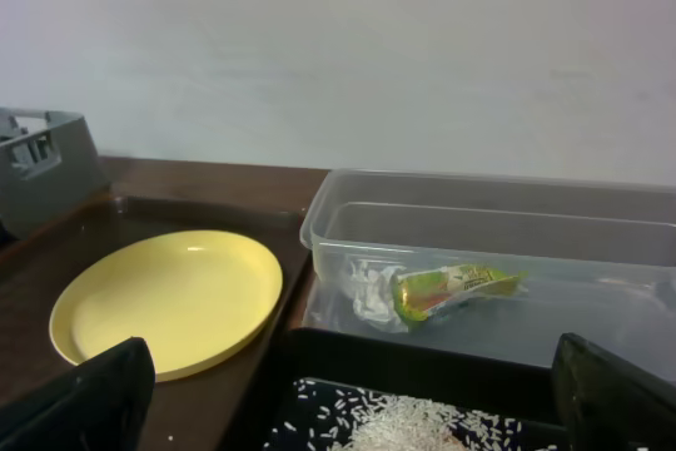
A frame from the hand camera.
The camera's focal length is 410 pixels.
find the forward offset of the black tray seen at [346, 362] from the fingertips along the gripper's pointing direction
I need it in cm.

Estimated 14.1 cm.

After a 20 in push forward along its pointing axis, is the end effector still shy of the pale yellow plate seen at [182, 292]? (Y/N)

N

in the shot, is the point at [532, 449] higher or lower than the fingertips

The point at [532, 449] is lower in the shot.

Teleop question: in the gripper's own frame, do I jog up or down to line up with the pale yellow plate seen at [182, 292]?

Shift down.

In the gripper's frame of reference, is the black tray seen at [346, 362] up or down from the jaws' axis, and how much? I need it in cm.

Move the gripper 13.0 cm down.

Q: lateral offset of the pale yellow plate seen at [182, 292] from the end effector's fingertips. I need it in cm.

That's 14.8 cm to the left.

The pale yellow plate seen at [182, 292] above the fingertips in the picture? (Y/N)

Y.

